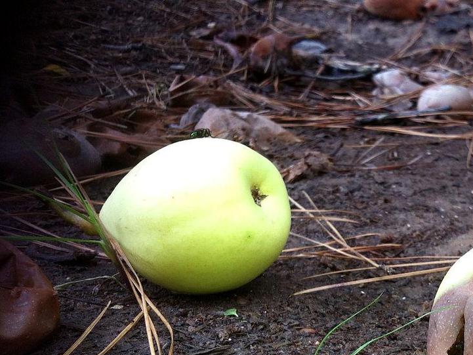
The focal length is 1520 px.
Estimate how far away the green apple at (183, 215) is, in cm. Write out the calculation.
Edges: (98, 215), (291, 215)
True span ≈ 5.2 cm
Span in the image = 291 - 98 = 193 px
Depth = focal length * true span / span in the image = 1520 * 5.2 / 193 = 41.0 cm
